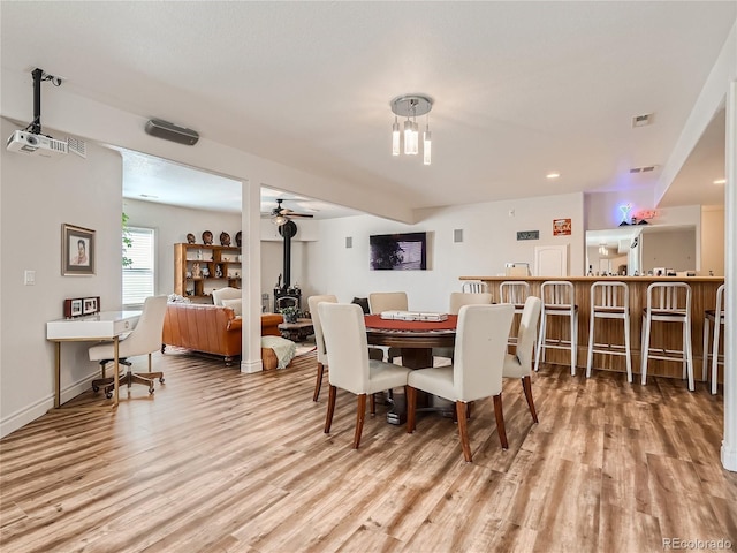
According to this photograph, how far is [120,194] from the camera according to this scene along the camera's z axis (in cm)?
439

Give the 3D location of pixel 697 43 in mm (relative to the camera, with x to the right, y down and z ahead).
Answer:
(1969, -1397, 2289)

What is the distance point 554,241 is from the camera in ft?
21.6

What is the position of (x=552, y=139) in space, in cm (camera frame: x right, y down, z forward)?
(189, -140, 393)

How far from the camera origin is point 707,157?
345 cm

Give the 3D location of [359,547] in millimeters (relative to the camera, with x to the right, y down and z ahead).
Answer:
(-35, 1107, 1561)

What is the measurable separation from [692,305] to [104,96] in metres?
5.99

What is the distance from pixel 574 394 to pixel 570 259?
346cm

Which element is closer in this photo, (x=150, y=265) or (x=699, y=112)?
(x=699, y=112)

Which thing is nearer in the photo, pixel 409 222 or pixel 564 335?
pixel 564 335

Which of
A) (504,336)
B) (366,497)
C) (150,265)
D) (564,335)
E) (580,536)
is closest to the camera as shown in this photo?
(580,536)

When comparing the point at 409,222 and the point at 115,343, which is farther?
the point at 409,222

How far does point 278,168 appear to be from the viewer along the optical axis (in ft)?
15.9

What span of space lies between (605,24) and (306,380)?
380 cm

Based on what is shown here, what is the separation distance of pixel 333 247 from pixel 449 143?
18.2ft

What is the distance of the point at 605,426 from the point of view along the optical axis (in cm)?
283

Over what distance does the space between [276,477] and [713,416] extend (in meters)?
3.34

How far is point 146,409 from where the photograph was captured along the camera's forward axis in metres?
3.24

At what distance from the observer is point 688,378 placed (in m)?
3.91

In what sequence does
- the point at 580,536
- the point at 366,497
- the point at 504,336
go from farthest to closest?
the point at 504,336 → the point at 366,497 → the point at 580,536

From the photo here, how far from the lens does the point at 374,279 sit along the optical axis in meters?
8.66

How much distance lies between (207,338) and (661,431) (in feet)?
15.8

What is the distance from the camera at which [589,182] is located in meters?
5.65
